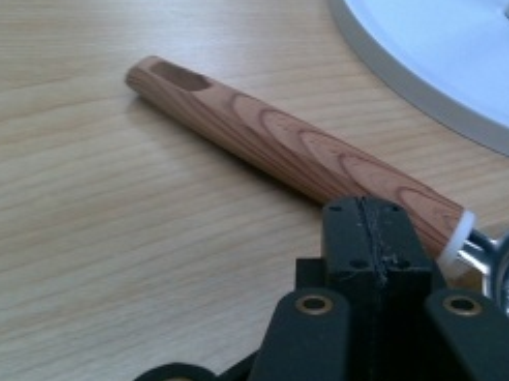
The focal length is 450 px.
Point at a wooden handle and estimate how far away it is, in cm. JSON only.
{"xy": [286, 148], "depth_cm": 13.5}
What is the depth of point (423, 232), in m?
0.130
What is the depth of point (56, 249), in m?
0.117
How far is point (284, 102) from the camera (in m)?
0.172
